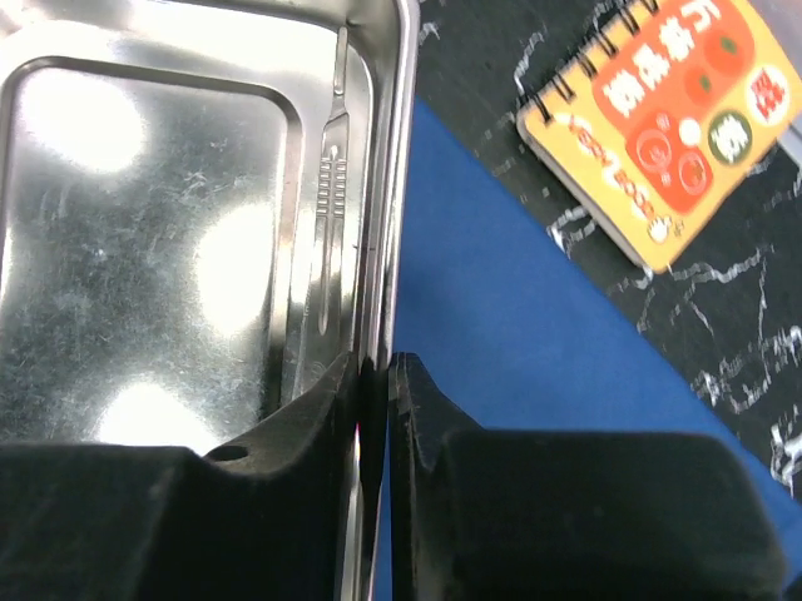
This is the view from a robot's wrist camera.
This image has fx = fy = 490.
Q: Looking at the gripper, is the blue cloth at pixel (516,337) off to its left or its right?
A: Right
Q: Side offset from my fingertips to the tray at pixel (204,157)? In millimetres, please. A rough figure will do.
A: 57 mm to the left
Q: how far is the blue cloth in front of gripper along the direction its pointing
In millimetres, please. A rough figure will do.
A: 23 mm
Q: Tool tip moves 90 mm along its heading. Still short of the tray afterwards? Reply YES or NO.
A: NO
